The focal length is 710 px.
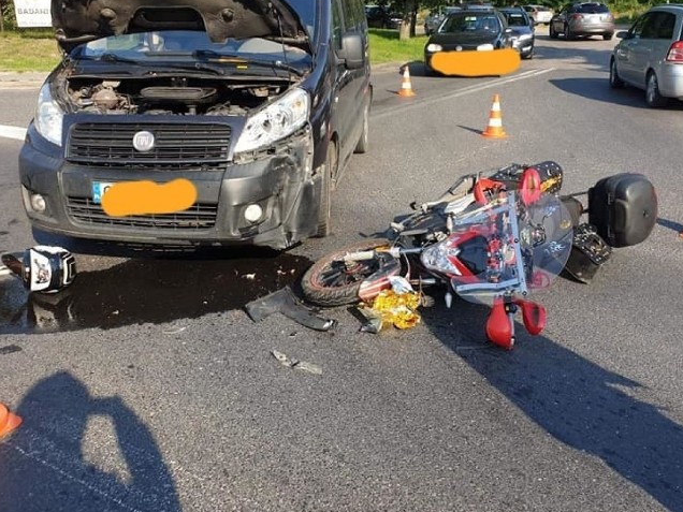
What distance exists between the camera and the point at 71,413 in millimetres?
3235

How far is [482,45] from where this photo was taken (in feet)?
58.3

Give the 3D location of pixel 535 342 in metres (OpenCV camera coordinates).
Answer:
(1.08, 0.48, 3.95)

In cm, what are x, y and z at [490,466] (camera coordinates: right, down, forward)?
(60, 85, 288)

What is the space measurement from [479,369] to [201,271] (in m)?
2.12

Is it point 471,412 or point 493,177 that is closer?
point 471,412

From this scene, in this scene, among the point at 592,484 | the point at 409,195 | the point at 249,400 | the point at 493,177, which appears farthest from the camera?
the point at 409,195

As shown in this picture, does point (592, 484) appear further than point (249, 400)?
No

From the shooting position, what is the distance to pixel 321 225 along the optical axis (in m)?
5.20

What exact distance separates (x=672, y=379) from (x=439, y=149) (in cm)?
597

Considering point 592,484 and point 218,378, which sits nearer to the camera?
point 592,484

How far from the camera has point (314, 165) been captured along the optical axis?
4615 mm

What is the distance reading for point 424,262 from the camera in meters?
4.26

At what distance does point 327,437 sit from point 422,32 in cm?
3846

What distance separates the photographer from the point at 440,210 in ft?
15.2

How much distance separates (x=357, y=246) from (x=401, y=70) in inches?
648

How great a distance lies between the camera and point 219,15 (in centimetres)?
504

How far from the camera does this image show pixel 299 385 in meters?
3.48

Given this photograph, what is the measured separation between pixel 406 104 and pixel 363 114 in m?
5.40

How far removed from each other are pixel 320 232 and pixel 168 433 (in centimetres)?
250

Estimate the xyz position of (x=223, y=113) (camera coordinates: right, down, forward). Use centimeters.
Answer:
(-75, -91, 451)

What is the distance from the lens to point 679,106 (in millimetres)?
12570

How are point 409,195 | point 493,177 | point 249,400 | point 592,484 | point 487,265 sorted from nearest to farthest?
point 592,484
point 249,400
point 487,265
point 493,177
point 409,195
